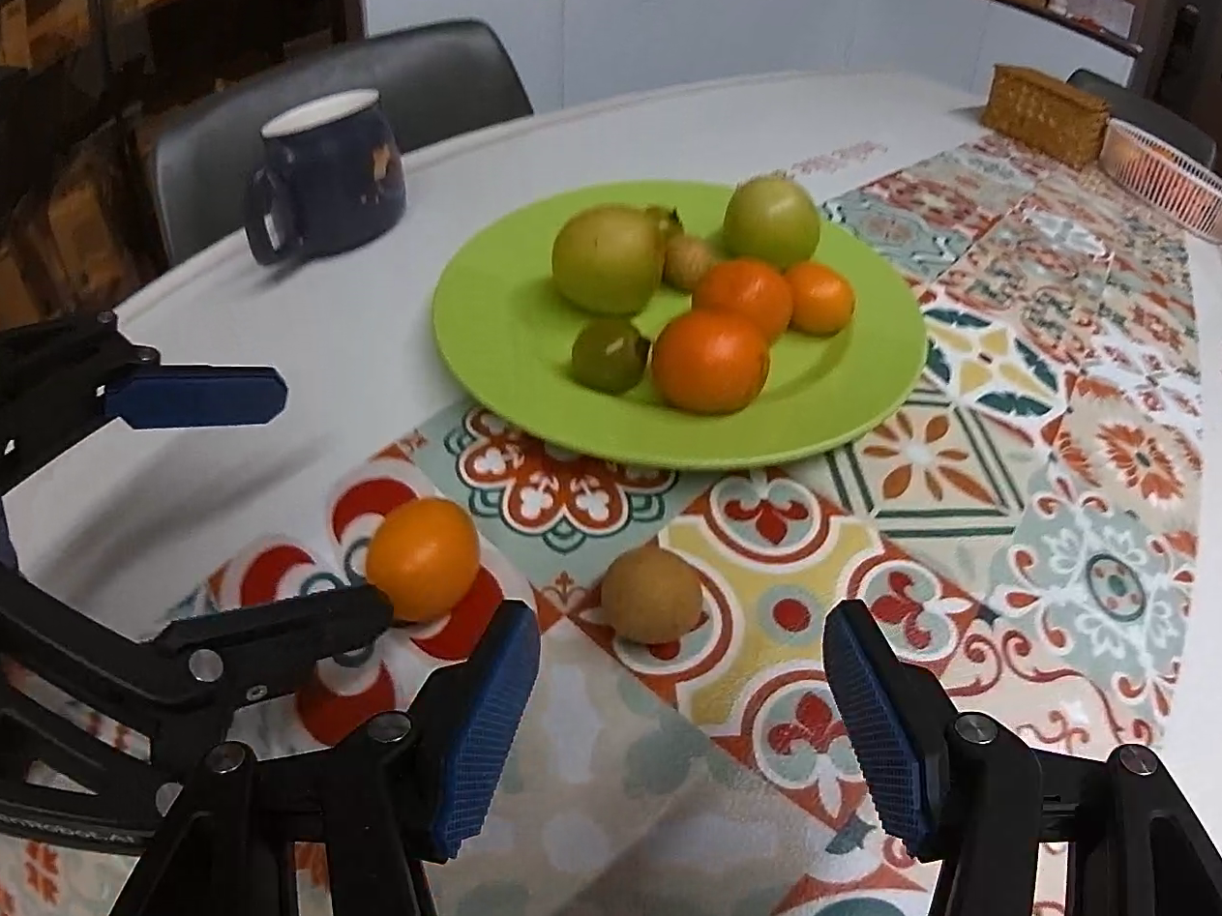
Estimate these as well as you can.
Question: Which object, the dark blue mug or the loose brown fruit at column 651, row 595, has the smaller real-world dimensions?
Answer: the loose brown fruit

Question: hey, in this photo is the dark blue mug on the left or right side of the loose brown fruit at column 651, row 595?
Answer: left

Question: Tell me if the dark blue mug is up or down from the loose orange at column 422, row 559 in this photo.
Answer: up

Question: The loose brown fruit at column 651, row 595: which way does the loose orange at column 422, row 559 have to move to get there, right or left?
Answer: right

Question: For the loose orange at column 422, row 559 to reach the green plate at column 499, row 366, which vertical direction in the image does it need to move?
Answer: up

Question: Is the loose orange at column 422, row 559 closer to the camera or farther from it than the dark blue mug?
Answer: closer

